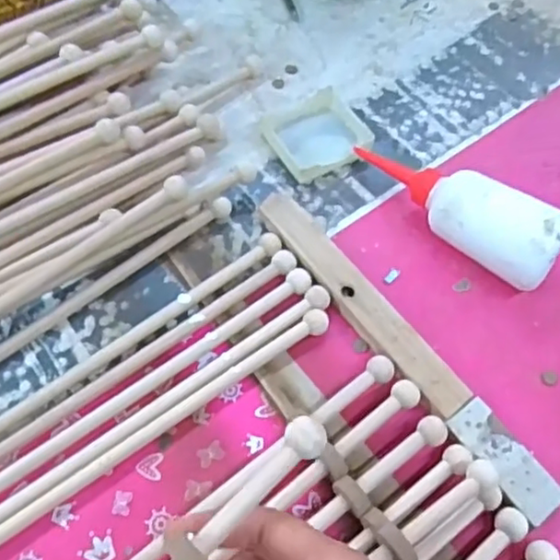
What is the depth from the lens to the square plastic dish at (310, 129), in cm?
56.0
